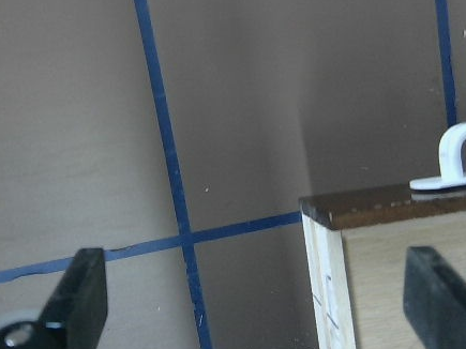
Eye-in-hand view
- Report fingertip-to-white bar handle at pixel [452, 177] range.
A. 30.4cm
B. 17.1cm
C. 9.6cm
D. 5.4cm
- B
